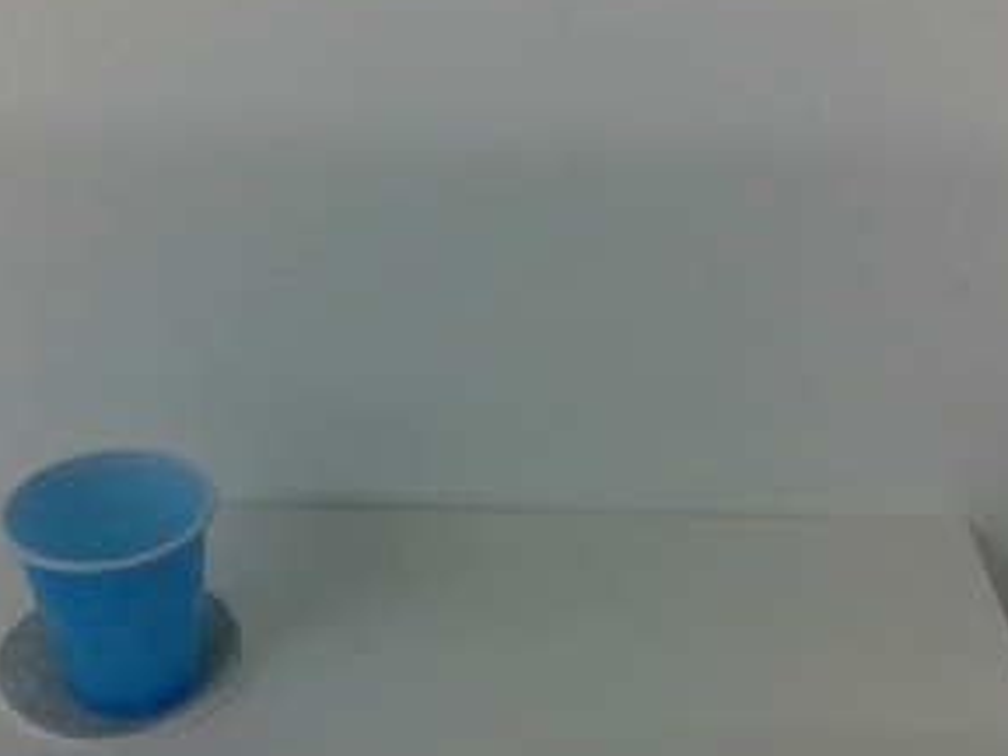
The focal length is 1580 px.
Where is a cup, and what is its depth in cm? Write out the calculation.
Pixel: (110, 512)
Opposite edges: (110, 453), (110, 712)
Size in pixels = 712 − 453 = 259 px
Real size ≈ 9.4 cm
Distance = focal length × real size / size in pixels = 1580 × 9.4 / 259 = 57.3 cm
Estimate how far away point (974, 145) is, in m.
0.593
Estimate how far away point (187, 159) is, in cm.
60.2
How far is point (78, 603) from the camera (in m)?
0.536
